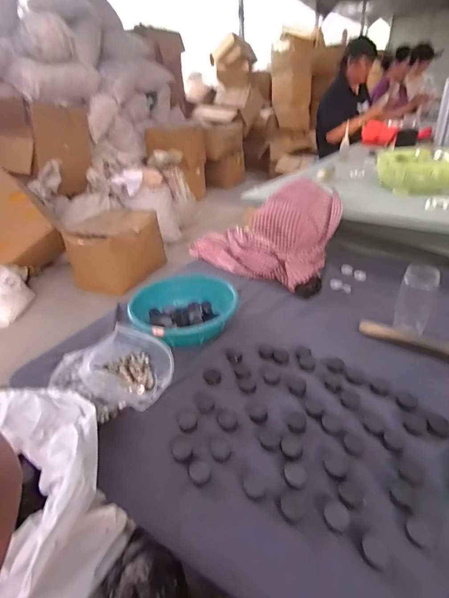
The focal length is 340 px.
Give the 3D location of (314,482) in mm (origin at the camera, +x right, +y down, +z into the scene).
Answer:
(134, 274, 506)

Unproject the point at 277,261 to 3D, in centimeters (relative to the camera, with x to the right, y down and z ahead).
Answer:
(15.6, -10.9, 99.6)

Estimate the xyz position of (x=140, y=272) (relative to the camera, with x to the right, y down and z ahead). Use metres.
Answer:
(-0.529, -0.166, 2.128)

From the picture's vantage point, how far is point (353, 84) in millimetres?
2239

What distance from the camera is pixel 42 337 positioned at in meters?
1.842

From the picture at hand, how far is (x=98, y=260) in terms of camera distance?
1.911 metres

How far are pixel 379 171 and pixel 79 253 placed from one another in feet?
5.075

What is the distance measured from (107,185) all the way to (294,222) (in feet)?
6.178

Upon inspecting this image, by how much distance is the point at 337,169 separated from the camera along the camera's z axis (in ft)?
4.452

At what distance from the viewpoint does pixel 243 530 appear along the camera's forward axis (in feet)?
1.640

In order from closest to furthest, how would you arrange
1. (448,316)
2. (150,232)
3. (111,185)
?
(448,316)
(150,232)
(111,185)

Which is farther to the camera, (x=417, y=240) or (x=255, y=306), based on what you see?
(x=417, y=240)

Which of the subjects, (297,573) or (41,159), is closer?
(297,573)

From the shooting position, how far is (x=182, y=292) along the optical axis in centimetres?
94.2

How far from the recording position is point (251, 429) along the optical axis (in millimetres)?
587

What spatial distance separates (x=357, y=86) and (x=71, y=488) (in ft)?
8.765

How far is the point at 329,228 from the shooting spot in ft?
3.259

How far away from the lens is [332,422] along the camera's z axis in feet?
1.929

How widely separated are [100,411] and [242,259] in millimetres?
587

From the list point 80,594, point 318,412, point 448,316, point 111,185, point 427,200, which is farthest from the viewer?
point 111,185

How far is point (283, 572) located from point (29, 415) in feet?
1.462

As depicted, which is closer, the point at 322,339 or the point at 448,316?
the point at 322,339

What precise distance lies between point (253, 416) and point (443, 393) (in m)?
0.357
